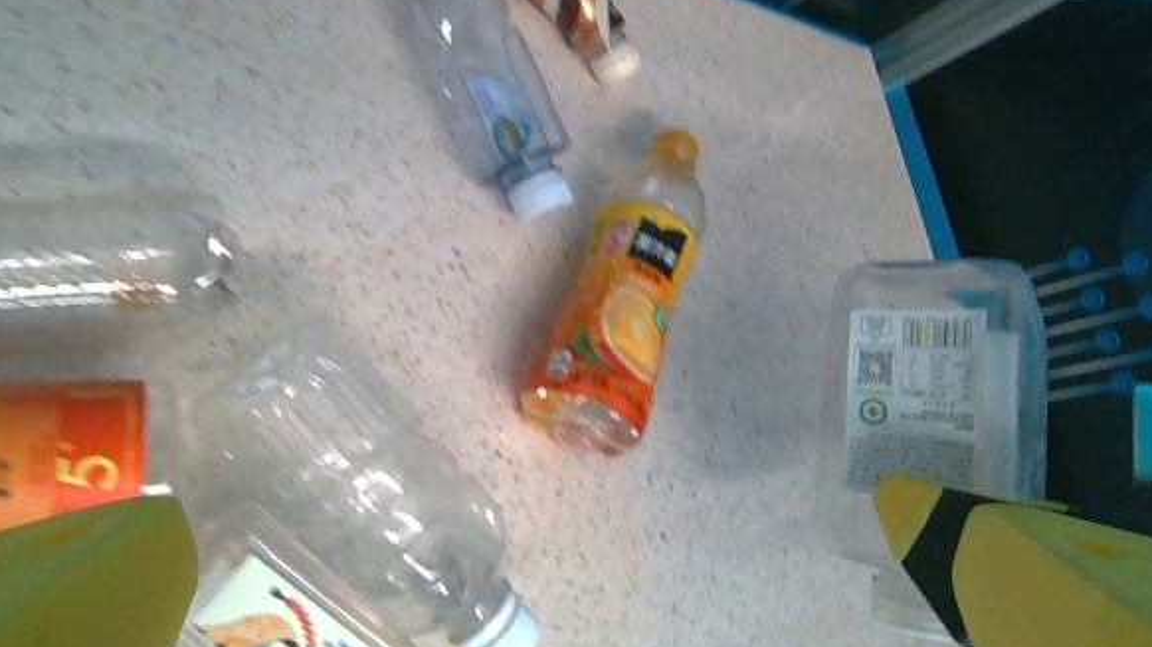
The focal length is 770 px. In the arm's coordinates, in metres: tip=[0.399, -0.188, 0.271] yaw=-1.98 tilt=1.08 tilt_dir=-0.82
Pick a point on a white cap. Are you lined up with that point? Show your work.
White cap: pixel (507, 640)
Where the gripper would land, going straight down: (157, 600)
Gap right in the picture ~ 0.123 m
Gap up in the picture ~ -0.011 m
Picture right, in the arm's axes = (cos(yaw), sin(yaw)) = (cos(-1.98), sin(-1.98)) = (-0.398, -0.917)
Picture up, in the arm's axes = (-sin(yaw), cos(yaw)) = (0.917, -0.398)
Move = gap right * picture right + gap up * picture up = 0.123 * (-0.398, -0.917) + (-0.011) * (0.917, -0.398) = (-0.059, -0.108) m
Target = tip + move = (0.399, -0.188) + (-0.059, -0.108) = (0.340, -0.296) m
Length of the move = sqrt((-0.059)**2 + (-0.108)**2) = 0.123 m
Lined up (within 0.02 m)? 0.123 >= 0.02, so no
